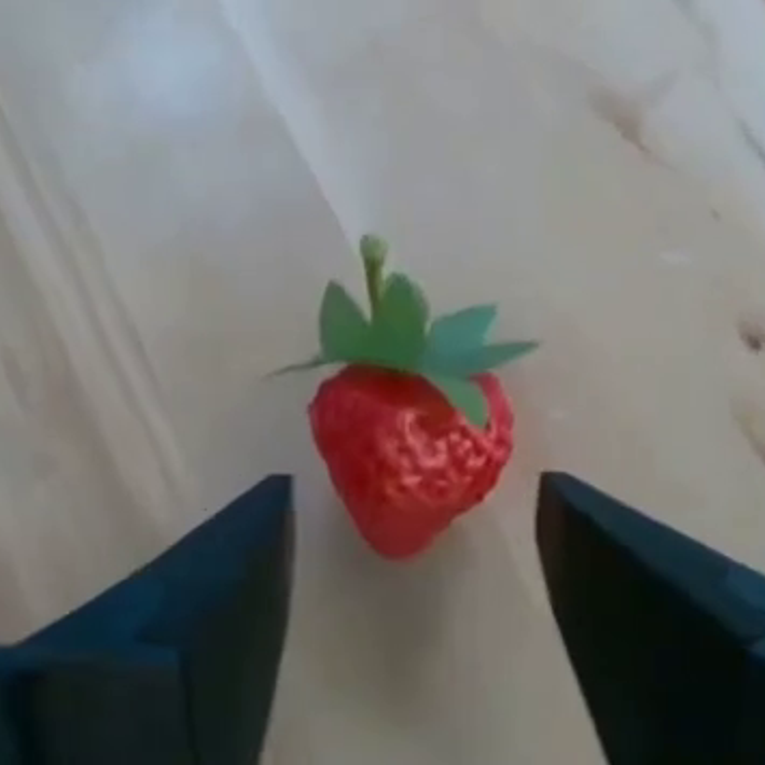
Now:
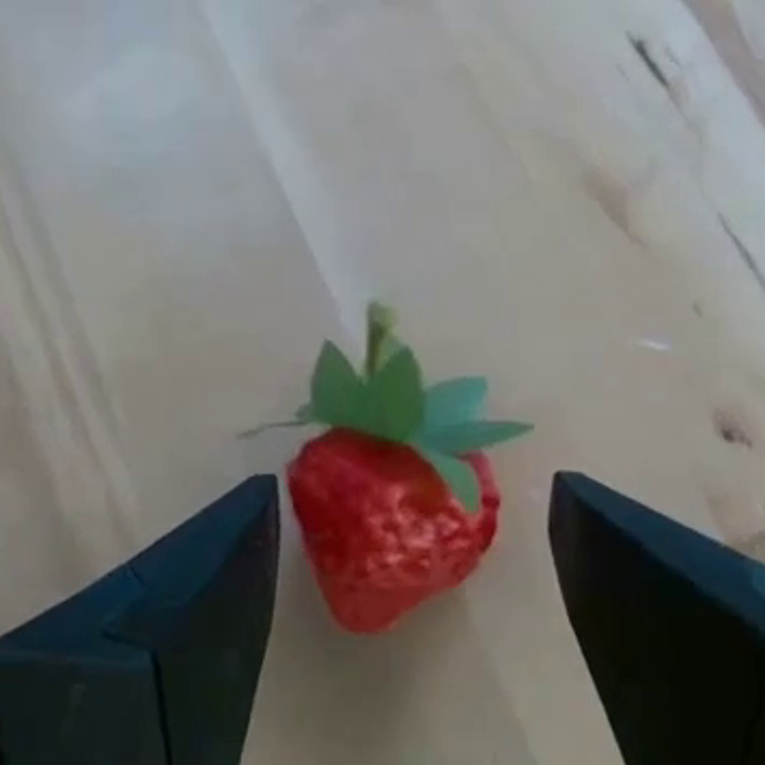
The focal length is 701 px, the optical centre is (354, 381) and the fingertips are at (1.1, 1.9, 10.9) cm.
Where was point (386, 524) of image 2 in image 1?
[401, 449]
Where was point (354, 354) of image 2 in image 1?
[358, 290]
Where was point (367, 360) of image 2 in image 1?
[369, 296]
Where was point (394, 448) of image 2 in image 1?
[405, 378]
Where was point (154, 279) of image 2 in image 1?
[181, 244]
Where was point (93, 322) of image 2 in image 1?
[131, 292]
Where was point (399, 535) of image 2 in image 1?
[414, 458]
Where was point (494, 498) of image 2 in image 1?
[506, 417]
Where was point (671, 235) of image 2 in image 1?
[686, 146]
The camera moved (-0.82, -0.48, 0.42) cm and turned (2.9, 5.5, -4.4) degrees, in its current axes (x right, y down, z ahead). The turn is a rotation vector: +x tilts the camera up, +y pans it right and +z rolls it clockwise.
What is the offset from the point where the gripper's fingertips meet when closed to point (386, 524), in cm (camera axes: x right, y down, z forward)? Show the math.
Match in image 1: (401, 449)
Lens distortion: small
Without the rotation = (401, 449) rotated by (-2.9, -5.5, 4.4) degrees = (327, 486)
Disparity in x = 327 - 386 = -59 px
Pixels from centre = 327 - 354 = -27 px
Depth = (focal length · move right - pixels from centre · move ahead) / disparity = (701 · (-0.82) - (-27) · 0.42) / (-59) = (-574.82 - (-11.34)) / (-59) = -563.48 / (-59) = 9.6 cm
Right of the camera = (x - centre x) · depth / focal length = (386 - 354) · 9.6 / 701 = 0.4 cm
Down from the camera = (y - centre y) · depth / focal length = (524 - 381) · 9.6 / 701 = 2.0 cm
From the fingertips = (right, down, depth) - fingertips = (0.4, 2.0, 9.6) - (1.1, 1.9, 10.9) = (-0.7, 0.1, -1.3) cm
Between the fingers? yes
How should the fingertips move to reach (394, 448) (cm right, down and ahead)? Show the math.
Match in image 1: (405, 378)
Lens distortion: small
Without the rotation = (405, 378) rotated by (-2.9, -5.5, 4.4) degrees = (336, 415)
Disparity in x = 336 - 394 = -58 px
Pixels from centre = 336 - 354 = -18 px
Depth = (focal length · move right - pixels from centre · move ahead) / disparity = (701 · (-0.82) - (-18) · 0.42) / (-58) = (-574.82 - (-7.56)) / (-58) = -567.26 / (-58) = 9.8 cm
Right of the camera = (x - centre x) · depth / focal length = (394 - 354) · 9.8 / 701 = 0.6 cm
Down from the camera = (y - centre y) · depth / focal length = (448 - 381) · 9.8 / 701 = 0.9 cm
From the fingertips = (right, down, depth) - fingertips = (0.6, 0.9, 9.8) - (1.1, 1.9, 10.9) = (-0.5, -1.0, -1.1) cm
Between the fingers? maybe
